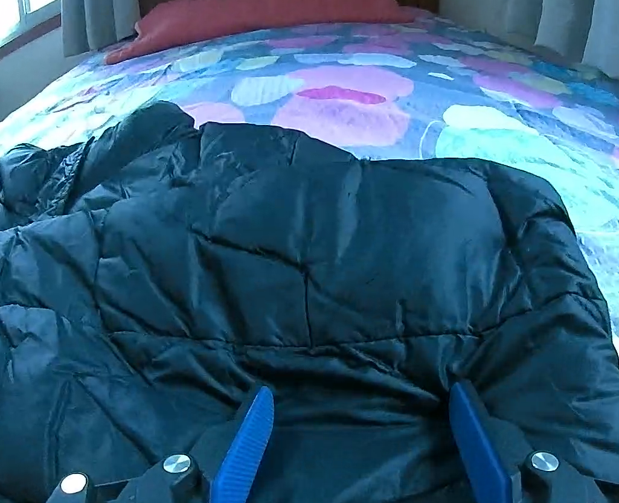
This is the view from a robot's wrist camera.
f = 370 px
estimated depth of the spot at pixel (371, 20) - 36.5 in
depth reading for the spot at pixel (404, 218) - 5.5 in
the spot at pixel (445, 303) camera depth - 4.6 in
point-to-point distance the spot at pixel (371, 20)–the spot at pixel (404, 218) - 40.8 in
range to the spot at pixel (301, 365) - 4.5 in
